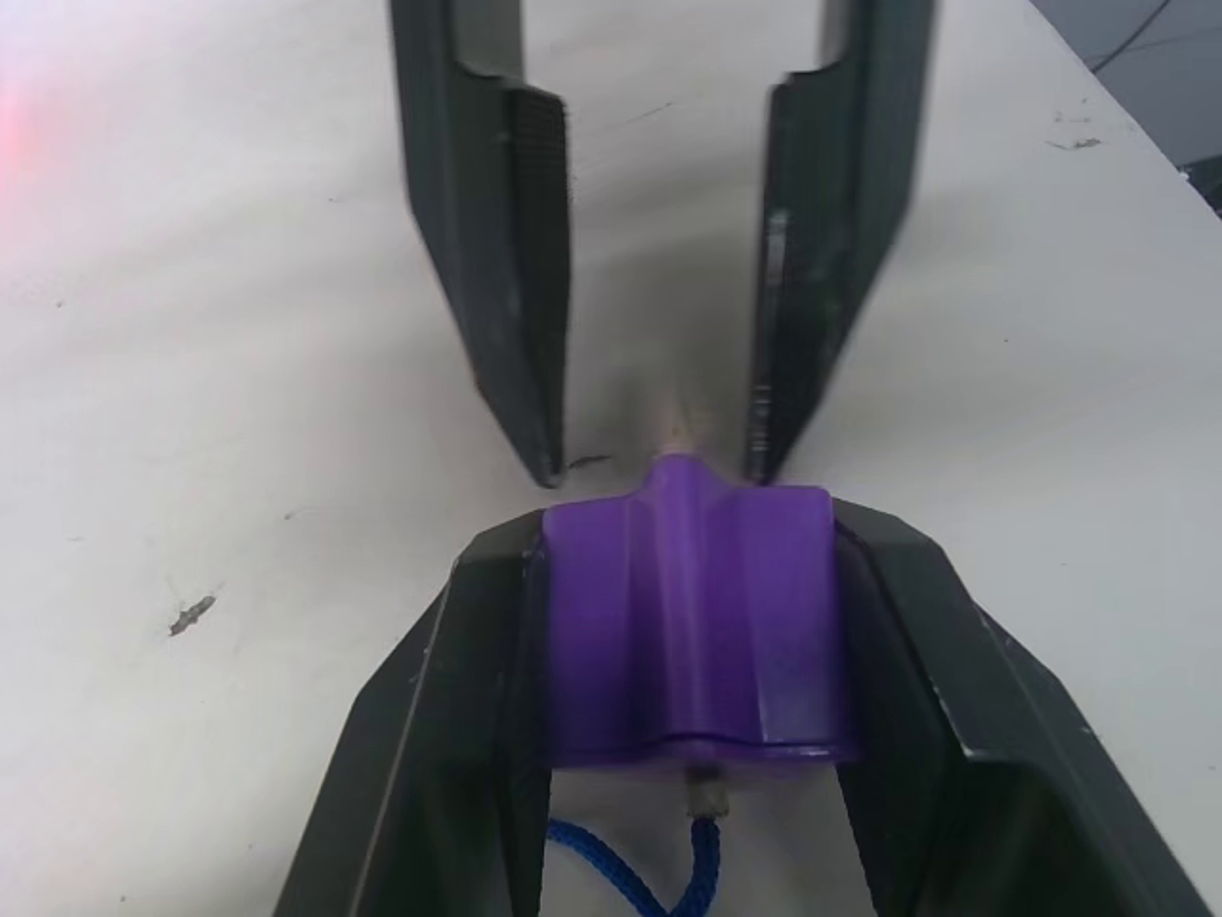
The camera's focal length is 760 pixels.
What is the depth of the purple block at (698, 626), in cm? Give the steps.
Real span ≈ 3.0 cm
Endpoints: (693, 458), (702, 760)
Apparent span = sqrt((702 - 693)^2 + (760 - 458)^2) = 302 px
Distance = focal length * real span / apparent span = 760 * 3.0 / 302 = 7.5 cm
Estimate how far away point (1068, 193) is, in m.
0.120
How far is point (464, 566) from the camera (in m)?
0.076
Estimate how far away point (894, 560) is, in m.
0.071
